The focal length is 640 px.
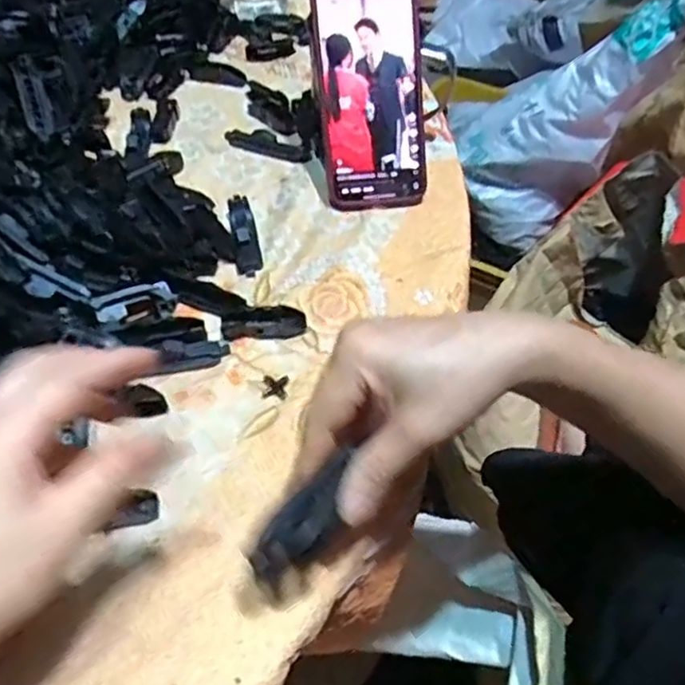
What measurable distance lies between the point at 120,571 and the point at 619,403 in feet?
0.86

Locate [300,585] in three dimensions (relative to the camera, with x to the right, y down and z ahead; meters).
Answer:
(-0.020, 0.121, 0.319)

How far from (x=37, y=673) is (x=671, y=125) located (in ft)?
3.68

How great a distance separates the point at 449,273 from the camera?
457 millimetres

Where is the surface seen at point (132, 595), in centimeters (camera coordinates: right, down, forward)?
(-10.0, 12.2, 31.9)

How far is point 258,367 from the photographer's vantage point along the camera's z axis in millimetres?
401

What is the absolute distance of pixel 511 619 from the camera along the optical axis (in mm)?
527

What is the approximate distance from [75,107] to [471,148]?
0.67 meters

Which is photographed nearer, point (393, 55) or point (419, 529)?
point (393, 55)

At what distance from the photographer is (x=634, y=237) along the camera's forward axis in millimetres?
826

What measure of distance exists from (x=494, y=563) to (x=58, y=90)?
507 mm

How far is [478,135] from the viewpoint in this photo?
3.425 ft

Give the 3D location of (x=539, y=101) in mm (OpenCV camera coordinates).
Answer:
(294, -357, 922)

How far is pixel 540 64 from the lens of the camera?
4.836 feet

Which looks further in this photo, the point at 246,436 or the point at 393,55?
the point at 393,55

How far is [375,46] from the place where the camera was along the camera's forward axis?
17.97 inches

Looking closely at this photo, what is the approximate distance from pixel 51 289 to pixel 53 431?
15.8 centimetres

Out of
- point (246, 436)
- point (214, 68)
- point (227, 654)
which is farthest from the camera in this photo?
point (214, 68)

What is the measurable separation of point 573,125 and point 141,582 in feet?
2.80

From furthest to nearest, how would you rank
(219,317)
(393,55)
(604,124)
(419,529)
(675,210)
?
1. (604,124)
2. (675,210)
3. (419,529)
4. (393,55)
5. (219,317)

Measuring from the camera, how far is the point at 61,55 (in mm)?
535

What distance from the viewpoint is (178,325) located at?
0.41m

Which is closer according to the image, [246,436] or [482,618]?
[246,436]
